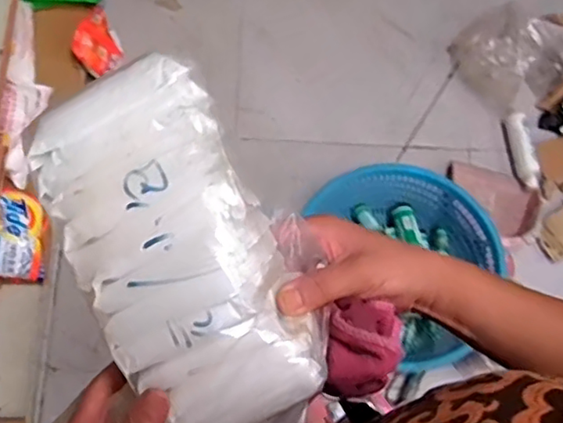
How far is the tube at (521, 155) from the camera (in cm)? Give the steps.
Edge pixels: (512, 112), (531, 190)
True size ~ 20.4 cm
Size in the image = sqrt((531 - 512)**2 + (190 - 112)**2) = 80 px
Focal length ~ 590 px
Depth = focal length * true size / size in the image = 590 * 20.4 / 80 = 150.4 cm
